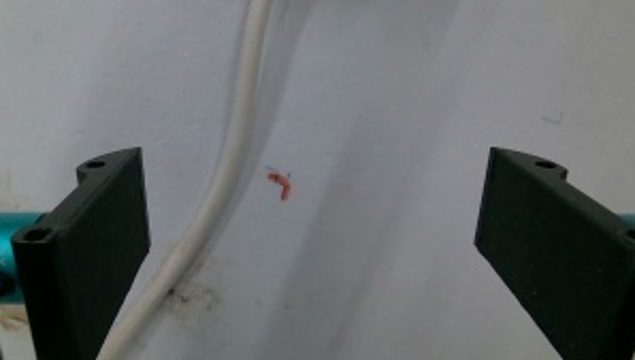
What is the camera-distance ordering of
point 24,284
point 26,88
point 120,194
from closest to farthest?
point 24,284, point 120,194, point 26,88

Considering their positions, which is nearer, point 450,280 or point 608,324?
point 608,324

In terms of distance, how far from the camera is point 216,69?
0.171 m

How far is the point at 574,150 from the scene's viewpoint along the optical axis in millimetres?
178

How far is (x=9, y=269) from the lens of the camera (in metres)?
0.072

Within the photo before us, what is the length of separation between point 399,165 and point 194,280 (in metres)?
0.087

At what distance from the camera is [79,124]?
0.168 m

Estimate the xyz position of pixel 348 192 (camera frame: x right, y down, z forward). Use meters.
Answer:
(0.011, 0.005, 0.174)

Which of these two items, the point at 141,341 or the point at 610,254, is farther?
the point at 141,341

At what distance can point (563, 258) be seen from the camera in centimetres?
8.6

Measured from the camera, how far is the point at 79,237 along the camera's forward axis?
0.072m

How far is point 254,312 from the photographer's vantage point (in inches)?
6.76

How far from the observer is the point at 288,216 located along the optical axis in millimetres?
172

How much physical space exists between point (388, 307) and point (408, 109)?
2.89 inches

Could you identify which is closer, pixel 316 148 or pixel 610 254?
pixel 610 254

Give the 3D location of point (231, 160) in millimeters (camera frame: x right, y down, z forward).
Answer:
(-32, -7, 168)

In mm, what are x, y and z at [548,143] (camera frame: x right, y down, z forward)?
(84, -13, 178)

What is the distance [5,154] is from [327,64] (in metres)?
0.128

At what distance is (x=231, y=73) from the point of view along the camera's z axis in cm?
17.2

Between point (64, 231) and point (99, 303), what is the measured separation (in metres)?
0.018

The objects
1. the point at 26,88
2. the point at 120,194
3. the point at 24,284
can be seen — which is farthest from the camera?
the point at 26,88

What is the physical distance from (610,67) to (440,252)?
0.304 ft

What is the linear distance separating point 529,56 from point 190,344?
165 millimetres
